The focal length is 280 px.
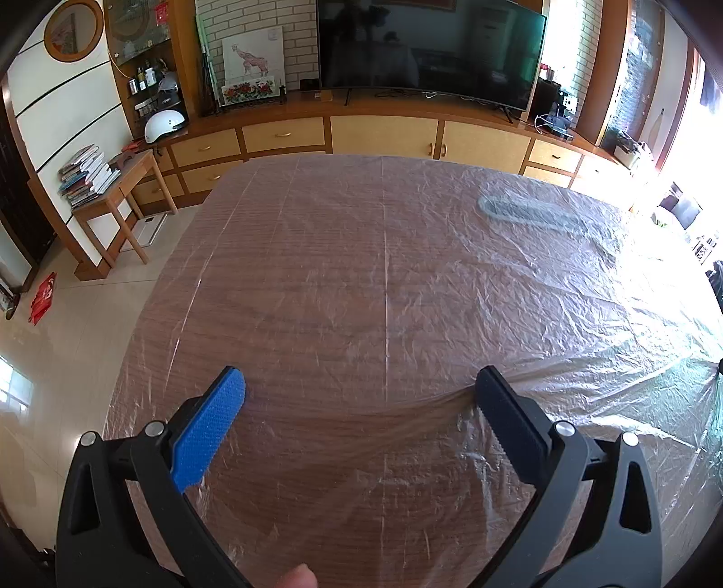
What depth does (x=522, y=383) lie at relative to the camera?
109mm

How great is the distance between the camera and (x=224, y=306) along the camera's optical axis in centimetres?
13.0

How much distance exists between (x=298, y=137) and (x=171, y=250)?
35.12 inches

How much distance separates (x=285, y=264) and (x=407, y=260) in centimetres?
6.5

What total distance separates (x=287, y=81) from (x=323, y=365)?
5.852ft

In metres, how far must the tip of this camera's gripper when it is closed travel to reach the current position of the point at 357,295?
0.04

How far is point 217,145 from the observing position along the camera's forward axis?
1169mm

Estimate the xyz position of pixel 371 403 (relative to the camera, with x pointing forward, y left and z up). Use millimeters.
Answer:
(106, -6, -43)

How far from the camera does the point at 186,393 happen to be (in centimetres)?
10.5

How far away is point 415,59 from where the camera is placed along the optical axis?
101.5cm

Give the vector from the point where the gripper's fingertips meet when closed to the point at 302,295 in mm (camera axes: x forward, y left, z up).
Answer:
(3, 27, 35)

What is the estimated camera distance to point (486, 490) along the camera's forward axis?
8.4 centimetres

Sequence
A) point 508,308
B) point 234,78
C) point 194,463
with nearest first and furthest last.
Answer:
1. point 194,463
2. point 508,308
3. point 234,78

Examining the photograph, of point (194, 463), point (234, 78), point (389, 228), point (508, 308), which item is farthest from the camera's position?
point (234, 78)

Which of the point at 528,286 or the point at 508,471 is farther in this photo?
the point at 528,286

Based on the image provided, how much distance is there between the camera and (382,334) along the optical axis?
0.402 feet

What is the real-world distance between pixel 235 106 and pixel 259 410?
66.83 inches

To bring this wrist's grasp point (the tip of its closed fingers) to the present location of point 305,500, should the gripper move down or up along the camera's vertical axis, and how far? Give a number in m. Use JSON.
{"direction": "down", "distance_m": 0.043}

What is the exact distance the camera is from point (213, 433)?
0.08 meters

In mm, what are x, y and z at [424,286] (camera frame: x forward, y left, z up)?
(136, -33, 5)

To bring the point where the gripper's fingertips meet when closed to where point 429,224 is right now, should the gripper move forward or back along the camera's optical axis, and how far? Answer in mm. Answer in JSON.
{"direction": "forward", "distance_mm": 30}

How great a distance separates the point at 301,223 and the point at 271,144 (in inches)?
52.30

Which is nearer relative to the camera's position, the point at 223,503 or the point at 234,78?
the point at 223,503

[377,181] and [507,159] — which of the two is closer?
[377,181]

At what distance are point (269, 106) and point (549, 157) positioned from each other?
163.0 cm

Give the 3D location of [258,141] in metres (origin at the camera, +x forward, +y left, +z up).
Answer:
(1.183, 0.502, 0.778)

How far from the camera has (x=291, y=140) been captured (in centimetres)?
120.0
